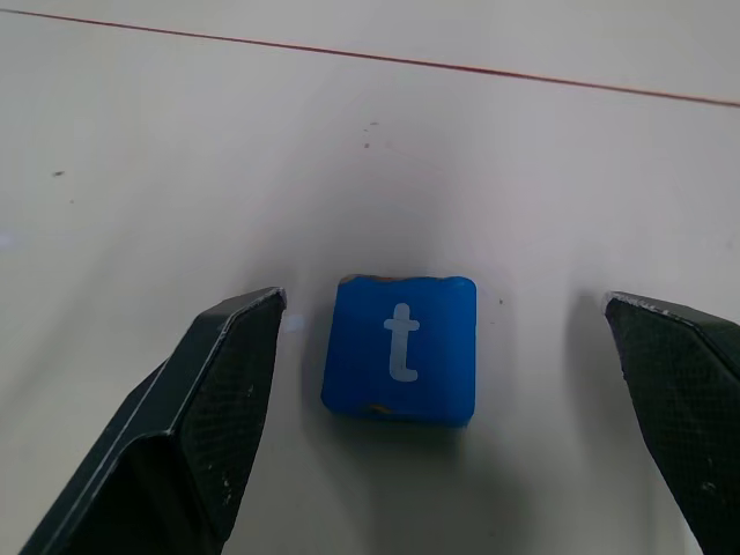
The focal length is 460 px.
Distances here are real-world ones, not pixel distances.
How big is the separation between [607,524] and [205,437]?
7.5 cm

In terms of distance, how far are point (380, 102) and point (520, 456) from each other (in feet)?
0.36

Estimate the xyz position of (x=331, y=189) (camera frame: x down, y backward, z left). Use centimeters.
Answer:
(-2.5, -12.9, 0.9)

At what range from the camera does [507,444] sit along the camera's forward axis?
3.69 inches

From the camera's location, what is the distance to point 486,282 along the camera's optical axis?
112 mm

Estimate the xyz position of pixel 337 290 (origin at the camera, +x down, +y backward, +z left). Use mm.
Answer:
(3, -103, 6)

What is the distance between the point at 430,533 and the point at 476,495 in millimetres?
12

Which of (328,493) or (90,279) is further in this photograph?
(90,279)

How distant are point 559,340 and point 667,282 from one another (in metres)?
0.03

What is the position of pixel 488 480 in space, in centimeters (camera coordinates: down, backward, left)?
(4.1, -9.1, -2.5)

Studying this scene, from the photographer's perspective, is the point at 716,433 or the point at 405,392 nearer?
the point at 716,433

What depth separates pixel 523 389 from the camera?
9.8 cm

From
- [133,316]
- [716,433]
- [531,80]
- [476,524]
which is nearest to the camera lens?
[716,433]

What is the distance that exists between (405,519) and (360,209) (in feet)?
0.25

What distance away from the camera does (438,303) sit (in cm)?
10.0

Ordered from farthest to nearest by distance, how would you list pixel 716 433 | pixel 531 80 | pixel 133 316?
pixel 531 80, pixel 133 316, pixel 716 433

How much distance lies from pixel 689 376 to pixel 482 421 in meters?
0.04

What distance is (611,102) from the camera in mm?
141

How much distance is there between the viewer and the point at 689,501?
70 mm

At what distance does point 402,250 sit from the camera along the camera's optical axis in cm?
11.7

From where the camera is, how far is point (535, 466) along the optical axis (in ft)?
0.30

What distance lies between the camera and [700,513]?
69 millimetres

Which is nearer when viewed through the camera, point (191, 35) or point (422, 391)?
point (422, 391)
